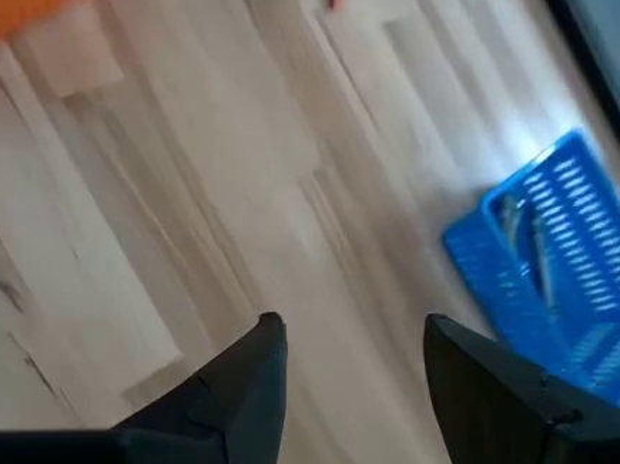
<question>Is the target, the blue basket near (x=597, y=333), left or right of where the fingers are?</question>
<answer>Right, as far as I can tell.</answer>
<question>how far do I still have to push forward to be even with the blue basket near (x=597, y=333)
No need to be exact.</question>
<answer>20cm from the fingertips.</answer>
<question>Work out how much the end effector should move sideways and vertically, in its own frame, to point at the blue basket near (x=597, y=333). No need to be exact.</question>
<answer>Move 19cm to the right and 12cm down.</answer>
